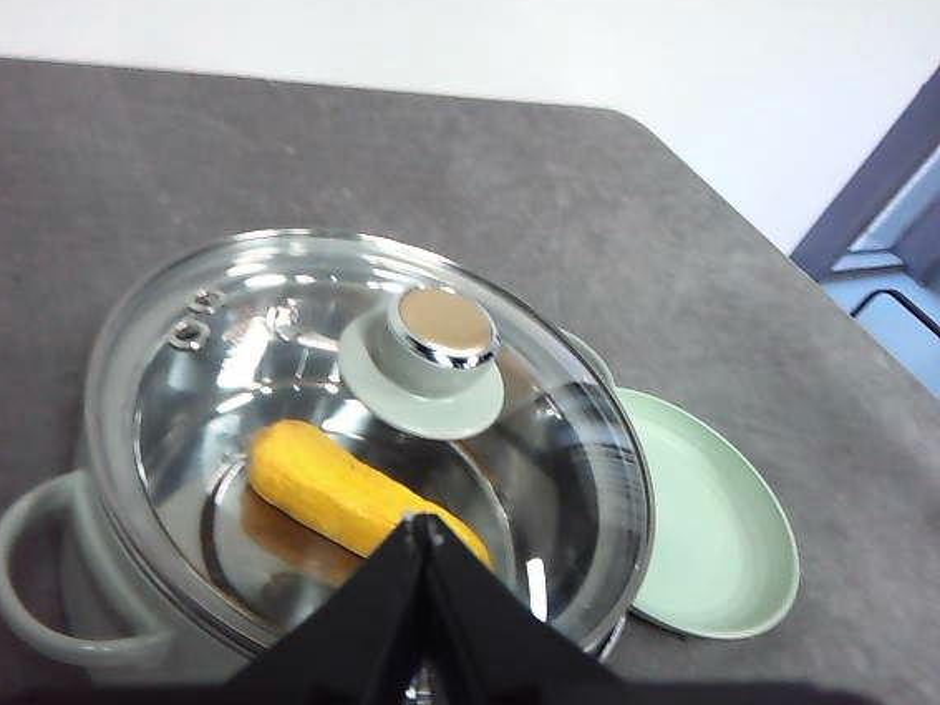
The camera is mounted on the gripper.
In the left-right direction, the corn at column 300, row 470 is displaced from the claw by fifty-eight millimetres left.
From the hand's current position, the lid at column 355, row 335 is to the left.
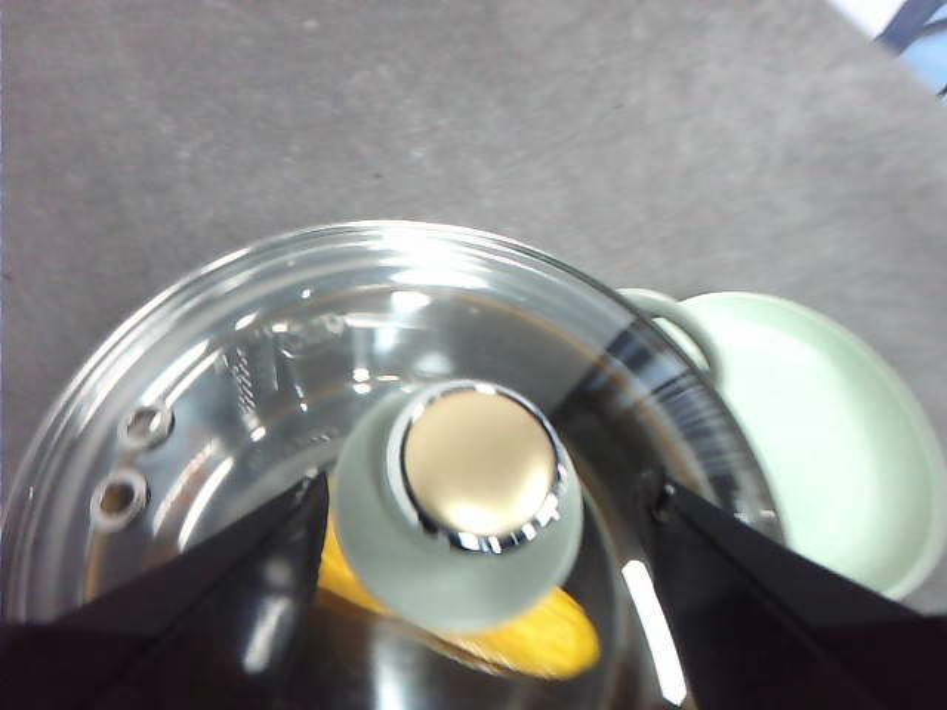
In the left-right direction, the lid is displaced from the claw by ninety-five millimetres left.
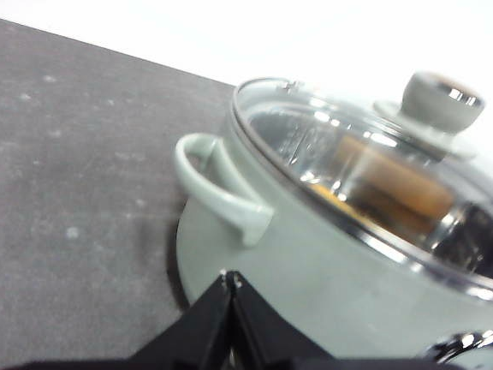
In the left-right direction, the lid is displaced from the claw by one hundred seventy-six millimetres right.
